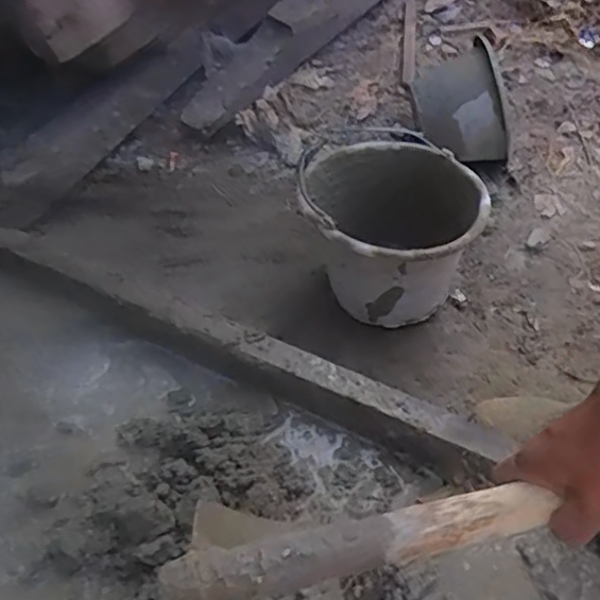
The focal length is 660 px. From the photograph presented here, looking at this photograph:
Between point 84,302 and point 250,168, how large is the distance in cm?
48.9

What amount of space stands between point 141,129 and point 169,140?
0.061 metres

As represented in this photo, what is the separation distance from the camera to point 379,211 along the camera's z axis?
1146 millimetres

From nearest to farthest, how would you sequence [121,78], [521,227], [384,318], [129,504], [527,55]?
[129,504], [384,318], [521,227], [121,78], [527,55]

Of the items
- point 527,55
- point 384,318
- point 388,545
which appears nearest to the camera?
point 388,545

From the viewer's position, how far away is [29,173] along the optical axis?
1270 millimetres

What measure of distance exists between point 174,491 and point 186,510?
4.1cm

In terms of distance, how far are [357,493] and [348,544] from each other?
1.236 feet

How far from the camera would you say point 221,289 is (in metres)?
1.163

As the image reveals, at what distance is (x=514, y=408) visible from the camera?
0.962 m

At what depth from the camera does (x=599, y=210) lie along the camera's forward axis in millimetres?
1289

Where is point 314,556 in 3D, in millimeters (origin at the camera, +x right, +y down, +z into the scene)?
(12, 199, 501)

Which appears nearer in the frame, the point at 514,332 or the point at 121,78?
the point at 514,332

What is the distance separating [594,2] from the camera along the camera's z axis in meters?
1.740

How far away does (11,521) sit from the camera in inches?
34.09

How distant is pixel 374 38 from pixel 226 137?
0.514 meters

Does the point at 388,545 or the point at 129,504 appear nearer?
the point at 388,545

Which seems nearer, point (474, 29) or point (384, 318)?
point (384, 318)

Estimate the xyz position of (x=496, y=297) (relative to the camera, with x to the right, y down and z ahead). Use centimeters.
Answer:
(35.4, -0.4, 116.2)

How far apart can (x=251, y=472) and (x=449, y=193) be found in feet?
1.957

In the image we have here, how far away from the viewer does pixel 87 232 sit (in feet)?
4.066

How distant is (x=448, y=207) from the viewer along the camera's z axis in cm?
114.9

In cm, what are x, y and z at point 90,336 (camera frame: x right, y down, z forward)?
(-31.9, 5.6, 102.4)
